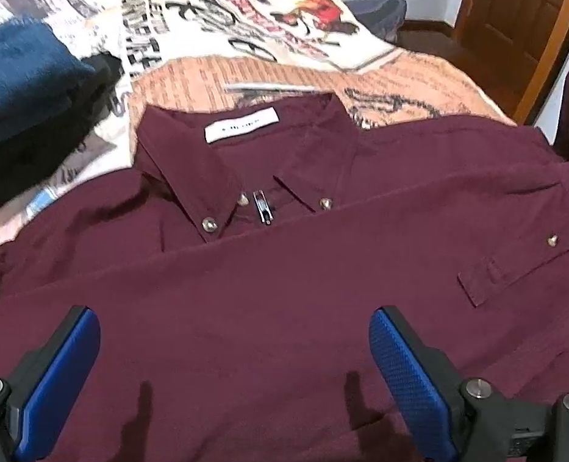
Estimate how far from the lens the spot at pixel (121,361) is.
approximately 176 millimetres
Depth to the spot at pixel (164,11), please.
approximately 505 millimetres
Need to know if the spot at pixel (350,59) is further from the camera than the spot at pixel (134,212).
yes
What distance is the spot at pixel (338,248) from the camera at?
approximately 225 millimetres
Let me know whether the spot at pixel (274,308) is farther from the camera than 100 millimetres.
yes
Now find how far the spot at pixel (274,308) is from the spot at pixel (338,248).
approximately 53 millimetres
